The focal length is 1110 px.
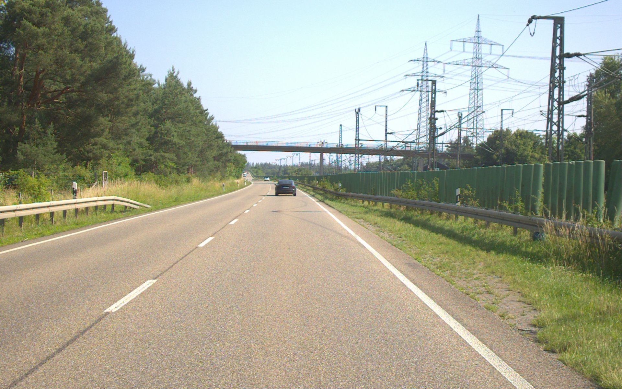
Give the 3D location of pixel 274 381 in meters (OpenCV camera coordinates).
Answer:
(-0.26, 1.41, 8.25)

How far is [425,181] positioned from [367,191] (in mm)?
15575

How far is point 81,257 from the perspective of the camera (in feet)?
67.9

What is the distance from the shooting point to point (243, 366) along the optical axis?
895 centimetres

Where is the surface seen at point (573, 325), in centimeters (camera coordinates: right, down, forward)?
(274, 139, 1149)

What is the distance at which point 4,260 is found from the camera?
19.8 meters

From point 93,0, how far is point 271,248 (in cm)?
5612

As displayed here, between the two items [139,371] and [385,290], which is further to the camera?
[385,290]

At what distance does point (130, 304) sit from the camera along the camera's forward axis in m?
13.3

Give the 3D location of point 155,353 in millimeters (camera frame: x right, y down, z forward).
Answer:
(-1326, 1395, 9584)

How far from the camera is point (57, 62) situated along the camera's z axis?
66896mm

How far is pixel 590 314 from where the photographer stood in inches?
484

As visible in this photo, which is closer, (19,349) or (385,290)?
(19,349)

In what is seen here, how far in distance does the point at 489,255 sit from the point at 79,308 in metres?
12.0

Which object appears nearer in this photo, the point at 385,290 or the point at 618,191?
the point at 385,290

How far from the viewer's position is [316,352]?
9659 mm

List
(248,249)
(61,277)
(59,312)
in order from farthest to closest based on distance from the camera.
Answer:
(248,249) → (61,277) → (59,312)

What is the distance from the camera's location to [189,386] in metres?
8.08

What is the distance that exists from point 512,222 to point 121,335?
18.8 meters

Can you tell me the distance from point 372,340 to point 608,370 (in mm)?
2442

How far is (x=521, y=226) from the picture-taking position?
29199mm

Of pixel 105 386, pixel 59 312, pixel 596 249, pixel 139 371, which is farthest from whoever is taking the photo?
pixel 596 249

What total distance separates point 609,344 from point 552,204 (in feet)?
49.4
